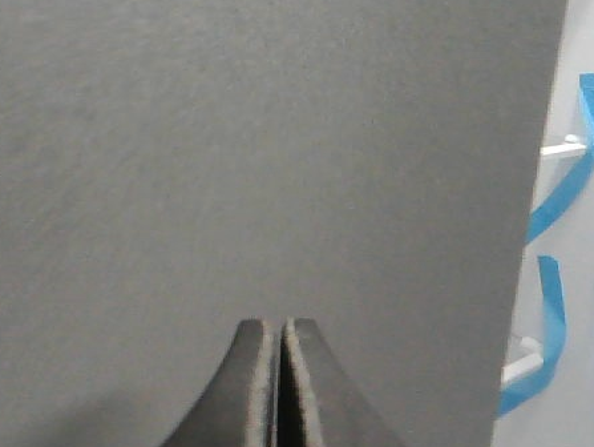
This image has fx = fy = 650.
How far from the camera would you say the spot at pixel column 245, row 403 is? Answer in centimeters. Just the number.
8.6
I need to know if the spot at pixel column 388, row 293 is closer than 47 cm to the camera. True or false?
True.
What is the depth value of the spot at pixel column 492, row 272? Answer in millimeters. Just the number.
318
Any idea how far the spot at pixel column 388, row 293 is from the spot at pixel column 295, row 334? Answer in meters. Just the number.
0.168
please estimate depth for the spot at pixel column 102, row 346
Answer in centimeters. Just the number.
18.2
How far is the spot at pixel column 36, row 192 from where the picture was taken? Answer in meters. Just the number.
0.158
